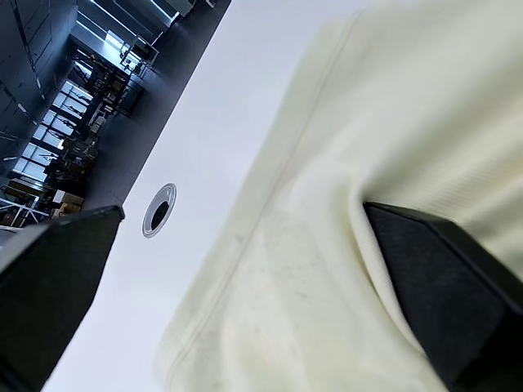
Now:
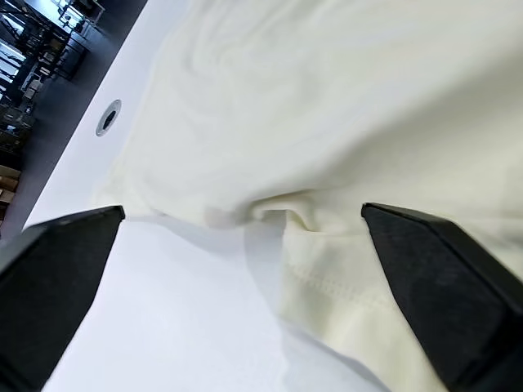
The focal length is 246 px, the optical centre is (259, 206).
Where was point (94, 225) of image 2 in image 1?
on the gripper
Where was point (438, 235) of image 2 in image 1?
on the gripper
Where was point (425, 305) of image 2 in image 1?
on the gripper
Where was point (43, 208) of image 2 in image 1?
hidden
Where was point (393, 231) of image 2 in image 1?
on the gripper
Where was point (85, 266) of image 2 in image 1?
on the gripper
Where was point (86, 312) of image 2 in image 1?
on the gripper
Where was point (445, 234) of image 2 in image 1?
on the gripper
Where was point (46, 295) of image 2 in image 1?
on the gripper
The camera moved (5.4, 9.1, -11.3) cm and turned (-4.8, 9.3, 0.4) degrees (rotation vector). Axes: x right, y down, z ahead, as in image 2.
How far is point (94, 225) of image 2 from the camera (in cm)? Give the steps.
Match in image 1: it moves with the camera, so can't triangulate
Depth by eye ≈ 8.2 cm
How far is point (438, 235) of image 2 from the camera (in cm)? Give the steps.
Match in image 1: it moves with the camera, so can't triangulate
Depth by eye ≈ 6.1 cm
